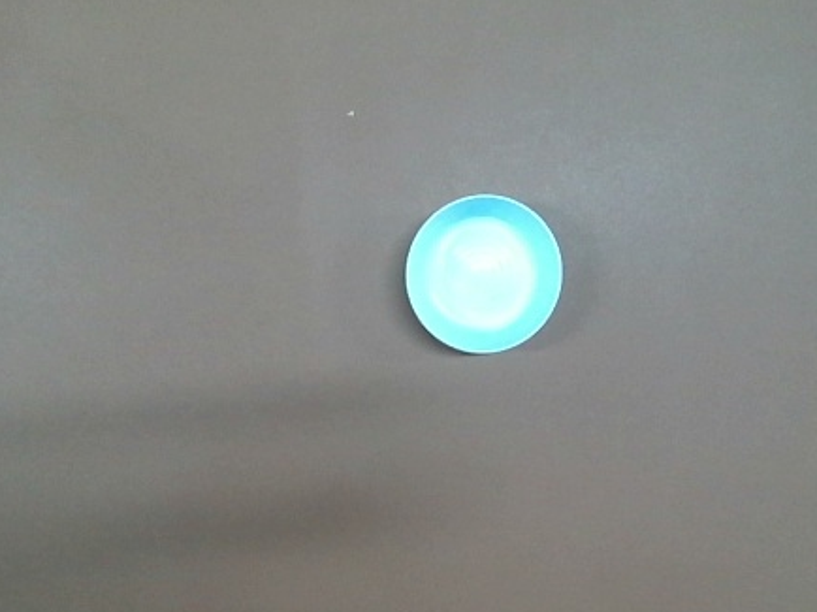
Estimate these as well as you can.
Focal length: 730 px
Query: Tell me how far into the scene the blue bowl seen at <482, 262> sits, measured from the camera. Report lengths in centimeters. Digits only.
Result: 59.3
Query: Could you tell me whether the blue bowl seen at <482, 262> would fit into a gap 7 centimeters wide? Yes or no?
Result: No
